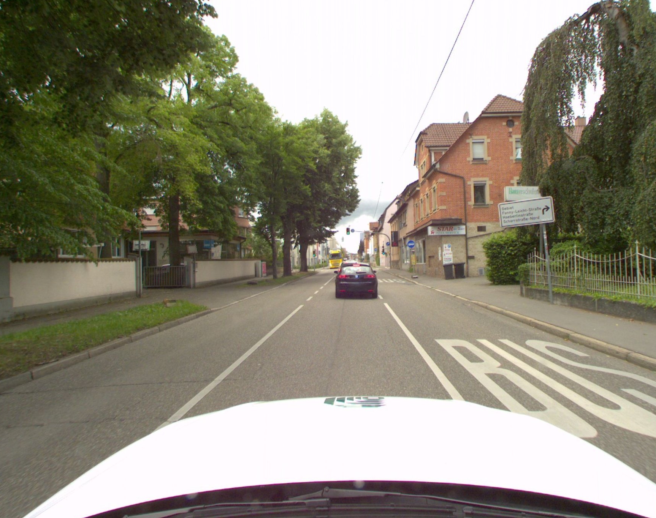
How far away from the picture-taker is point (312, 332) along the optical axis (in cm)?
765

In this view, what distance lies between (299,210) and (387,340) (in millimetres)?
27805

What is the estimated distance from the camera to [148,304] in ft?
43.9

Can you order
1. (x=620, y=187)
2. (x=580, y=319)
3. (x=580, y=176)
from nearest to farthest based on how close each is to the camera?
(x=580, y=319), (x=620, y=187), (x=580, y=176)

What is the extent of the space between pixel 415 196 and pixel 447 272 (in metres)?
12.6

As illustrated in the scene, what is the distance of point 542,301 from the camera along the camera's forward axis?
11.4 m

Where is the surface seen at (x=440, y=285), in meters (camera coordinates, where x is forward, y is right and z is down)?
(20.76, 6.49, 1.47)

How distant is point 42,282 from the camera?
40.0ft

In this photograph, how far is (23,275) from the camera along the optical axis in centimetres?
1158

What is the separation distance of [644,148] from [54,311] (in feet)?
60.0

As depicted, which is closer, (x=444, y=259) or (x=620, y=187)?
(x=620, y=187)

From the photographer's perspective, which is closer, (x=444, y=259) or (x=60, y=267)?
(x=60, y=267)

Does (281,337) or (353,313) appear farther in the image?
(353,313)

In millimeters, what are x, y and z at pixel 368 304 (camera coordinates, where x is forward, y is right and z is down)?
(12642, 1417, 1552)

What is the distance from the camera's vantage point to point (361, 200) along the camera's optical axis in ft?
156

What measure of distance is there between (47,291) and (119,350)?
7.25 meters

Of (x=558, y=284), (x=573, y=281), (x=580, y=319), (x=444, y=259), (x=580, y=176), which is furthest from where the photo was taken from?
(x=444, y=259)

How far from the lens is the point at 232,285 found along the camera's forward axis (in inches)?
977

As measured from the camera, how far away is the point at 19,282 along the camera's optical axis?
37.4 feet

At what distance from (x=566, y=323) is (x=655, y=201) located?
182 inches

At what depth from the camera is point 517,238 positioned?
16708 millimetres

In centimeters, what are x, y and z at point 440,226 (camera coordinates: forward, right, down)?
(2467, 776, -219)

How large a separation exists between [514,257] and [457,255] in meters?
7.22
